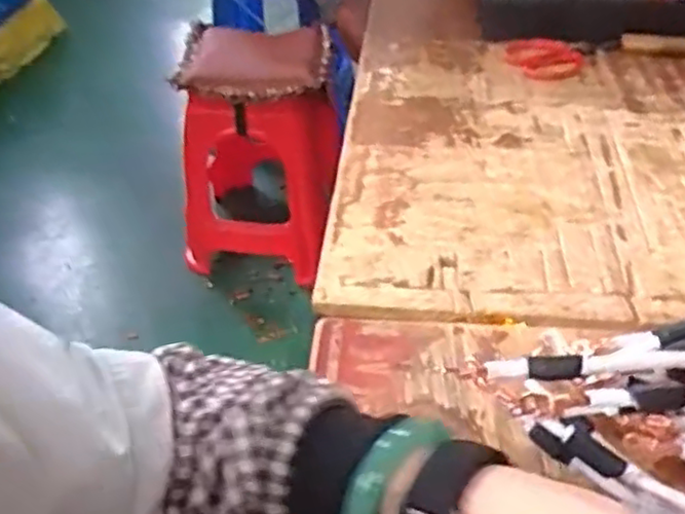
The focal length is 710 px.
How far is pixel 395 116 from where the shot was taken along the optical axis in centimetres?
80.0

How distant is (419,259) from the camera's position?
0.592 m

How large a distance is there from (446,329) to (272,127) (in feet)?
3.457

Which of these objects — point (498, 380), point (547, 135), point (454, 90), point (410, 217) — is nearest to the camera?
point (498, 380)

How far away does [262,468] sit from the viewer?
284 mm

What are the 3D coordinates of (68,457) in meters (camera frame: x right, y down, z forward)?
(-0.105, 0.077, 0.268)

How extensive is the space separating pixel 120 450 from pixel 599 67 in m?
0.774

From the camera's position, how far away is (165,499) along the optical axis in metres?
0.301

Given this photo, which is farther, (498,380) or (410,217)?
(410,217)

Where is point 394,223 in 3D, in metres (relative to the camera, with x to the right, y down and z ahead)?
(0.047, -0.030, 0.634)

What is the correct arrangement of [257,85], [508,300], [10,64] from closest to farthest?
[508,300]
[257,85]
[10,64]

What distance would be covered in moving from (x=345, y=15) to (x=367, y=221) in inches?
42.99

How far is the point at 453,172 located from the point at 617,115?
22.1 cm

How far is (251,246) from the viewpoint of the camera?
66.37 inches

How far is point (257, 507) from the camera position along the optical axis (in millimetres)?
285

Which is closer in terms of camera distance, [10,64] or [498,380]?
[498,380]

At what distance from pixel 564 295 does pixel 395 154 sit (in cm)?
24.3

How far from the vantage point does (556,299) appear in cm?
55.2

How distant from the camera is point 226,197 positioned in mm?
2039

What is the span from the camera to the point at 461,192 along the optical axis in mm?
668

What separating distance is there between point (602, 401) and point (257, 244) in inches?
53.18

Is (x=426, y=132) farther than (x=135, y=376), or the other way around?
(x=426, y=132)

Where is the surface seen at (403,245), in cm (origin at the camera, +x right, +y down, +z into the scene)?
(5.2, -1.0, 61.0)
